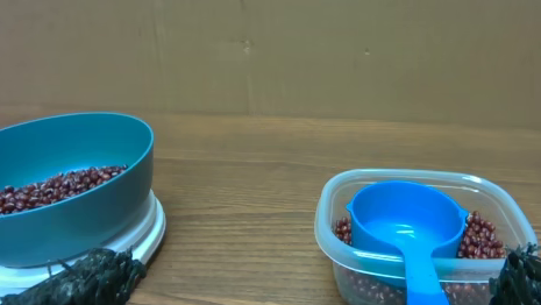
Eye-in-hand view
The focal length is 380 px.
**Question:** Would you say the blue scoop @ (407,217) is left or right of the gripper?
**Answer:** I'm going with right.

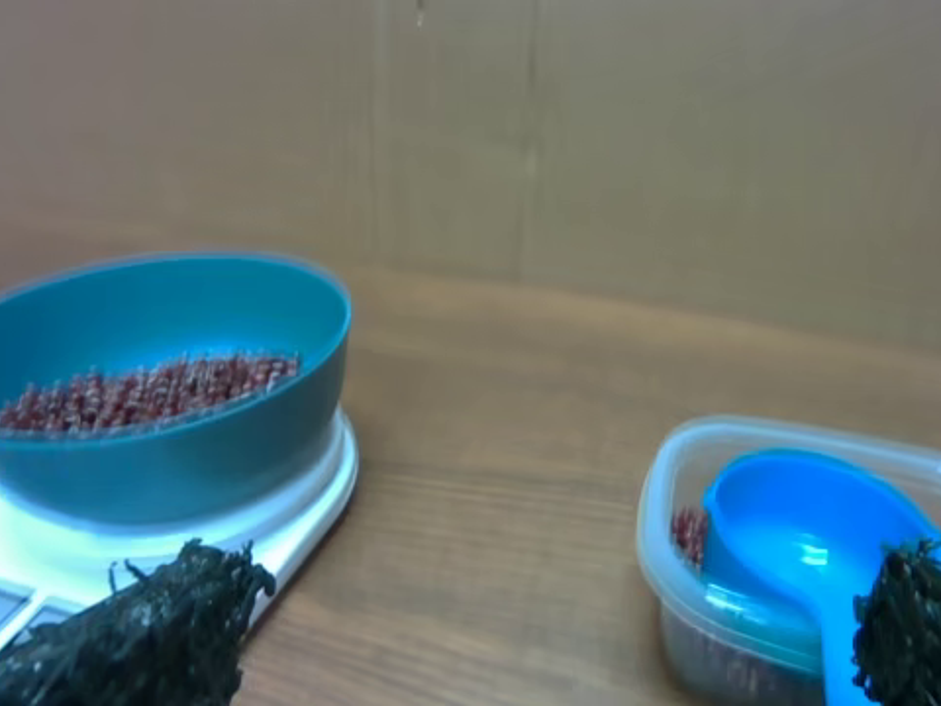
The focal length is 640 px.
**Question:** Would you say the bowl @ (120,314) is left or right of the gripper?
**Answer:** I'm going with left.

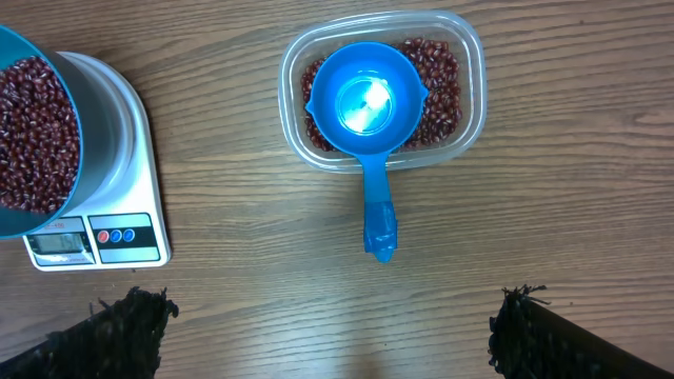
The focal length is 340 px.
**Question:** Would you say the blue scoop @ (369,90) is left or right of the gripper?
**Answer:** I'm going with right.

